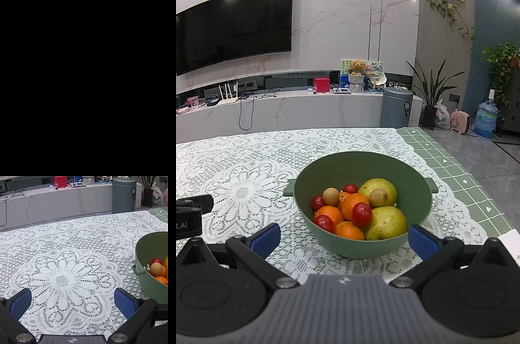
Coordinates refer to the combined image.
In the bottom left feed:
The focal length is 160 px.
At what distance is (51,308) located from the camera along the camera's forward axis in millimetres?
291

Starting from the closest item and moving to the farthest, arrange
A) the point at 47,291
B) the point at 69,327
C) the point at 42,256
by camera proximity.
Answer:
1. the point at 69,327
2. the point at 47,291
3. the point at 42,256

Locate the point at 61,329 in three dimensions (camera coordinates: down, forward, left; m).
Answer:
(0.118, 0.256, 0.036)

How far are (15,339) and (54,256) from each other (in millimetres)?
369

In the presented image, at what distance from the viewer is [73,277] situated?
1.173ft

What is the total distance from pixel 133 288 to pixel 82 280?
11.0cm

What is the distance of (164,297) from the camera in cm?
23.6

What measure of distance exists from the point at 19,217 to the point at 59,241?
1205mm

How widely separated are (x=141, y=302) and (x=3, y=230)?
1674mm

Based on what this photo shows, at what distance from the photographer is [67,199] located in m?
1.540

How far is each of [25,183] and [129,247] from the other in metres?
1.594

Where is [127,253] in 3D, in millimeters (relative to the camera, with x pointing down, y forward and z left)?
(-18, 425, -116)

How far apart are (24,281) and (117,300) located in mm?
269

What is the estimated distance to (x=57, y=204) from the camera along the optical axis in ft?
5.050

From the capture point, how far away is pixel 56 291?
32.7cm

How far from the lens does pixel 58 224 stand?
22.89 inches

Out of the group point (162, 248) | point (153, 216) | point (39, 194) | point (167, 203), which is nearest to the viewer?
point (162, 248)

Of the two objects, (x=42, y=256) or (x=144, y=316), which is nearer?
(x=144, y=316)

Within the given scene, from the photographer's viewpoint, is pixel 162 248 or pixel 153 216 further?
pixel 153 216

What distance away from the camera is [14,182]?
4.998 feet

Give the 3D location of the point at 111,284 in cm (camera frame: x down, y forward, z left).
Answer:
(5.1, 33.9, -5.8)

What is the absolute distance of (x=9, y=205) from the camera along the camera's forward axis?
4.561 feet
